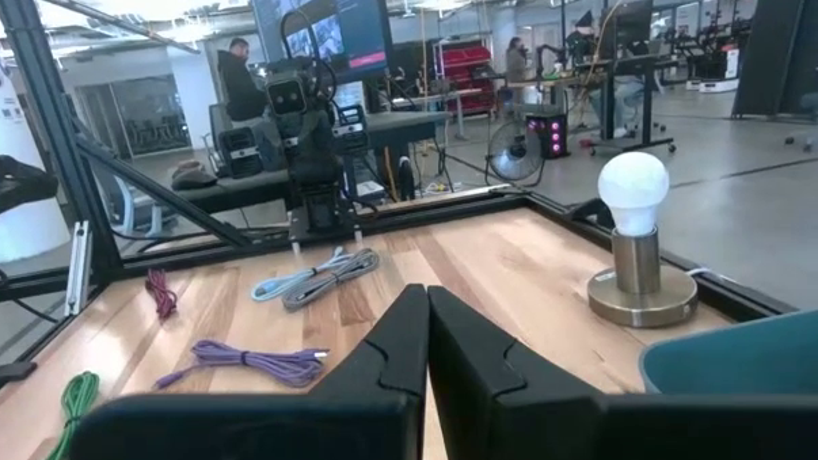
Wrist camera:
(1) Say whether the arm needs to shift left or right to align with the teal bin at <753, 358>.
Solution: right
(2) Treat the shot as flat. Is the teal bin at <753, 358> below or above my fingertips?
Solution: below
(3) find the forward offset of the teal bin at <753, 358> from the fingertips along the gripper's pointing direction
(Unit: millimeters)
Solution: 130
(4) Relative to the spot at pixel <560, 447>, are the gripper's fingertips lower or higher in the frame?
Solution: higher
